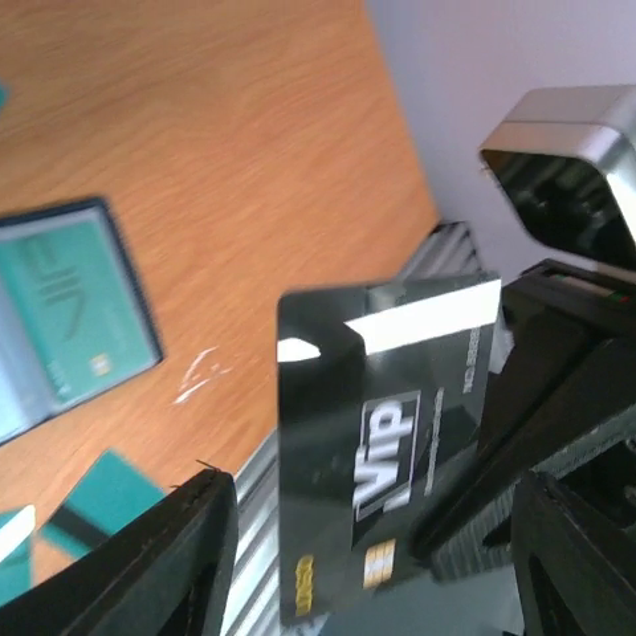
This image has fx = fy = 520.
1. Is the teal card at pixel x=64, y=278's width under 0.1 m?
Yes
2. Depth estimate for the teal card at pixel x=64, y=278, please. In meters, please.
0.269 m
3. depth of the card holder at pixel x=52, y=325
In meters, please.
0.264 m
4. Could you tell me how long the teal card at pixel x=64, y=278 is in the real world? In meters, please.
0.088 m
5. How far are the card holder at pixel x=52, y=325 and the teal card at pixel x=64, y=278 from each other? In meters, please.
0.025 m
